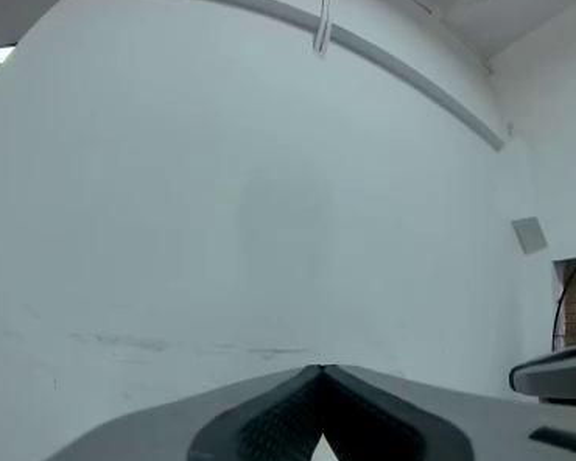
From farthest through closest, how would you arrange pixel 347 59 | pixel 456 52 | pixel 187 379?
pixel 456 52, pixel 347 59, pixel 187 379

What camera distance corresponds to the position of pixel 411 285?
629 millimetres

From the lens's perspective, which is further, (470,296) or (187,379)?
(470,296)

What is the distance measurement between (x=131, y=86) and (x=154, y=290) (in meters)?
0.51

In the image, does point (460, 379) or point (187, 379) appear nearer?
point (187, 379)

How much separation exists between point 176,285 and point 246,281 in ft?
0.47

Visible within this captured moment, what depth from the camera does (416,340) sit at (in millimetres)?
592

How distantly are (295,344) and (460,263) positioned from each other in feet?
2.23

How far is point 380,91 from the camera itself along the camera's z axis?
796 mm

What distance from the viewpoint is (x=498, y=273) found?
825 mm

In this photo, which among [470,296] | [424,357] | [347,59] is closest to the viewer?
[424,357]

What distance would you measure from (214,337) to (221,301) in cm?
7.5

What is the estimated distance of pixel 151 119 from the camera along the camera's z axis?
0.51 m

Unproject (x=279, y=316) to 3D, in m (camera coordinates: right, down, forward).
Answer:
(-0.021, 0.188, 0.493)

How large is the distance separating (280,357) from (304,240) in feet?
0.89

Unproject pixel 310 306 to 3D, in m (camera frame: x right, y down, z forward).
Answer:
(0.050, 0.174, 0.520)

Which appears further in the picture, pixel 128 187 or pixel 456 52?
pixel 456 52

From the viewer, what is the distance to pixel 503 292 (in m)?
0.81

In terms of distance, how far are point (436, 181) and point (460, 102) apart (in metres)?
0.57

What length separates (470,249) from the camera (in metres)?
0.77

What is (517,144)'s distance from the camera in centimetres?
107.4

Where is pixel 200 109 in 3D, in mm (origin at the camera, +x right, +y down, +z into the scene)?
(-222, -301, 550)

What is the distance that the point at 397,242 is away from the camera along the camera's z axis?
647 mm
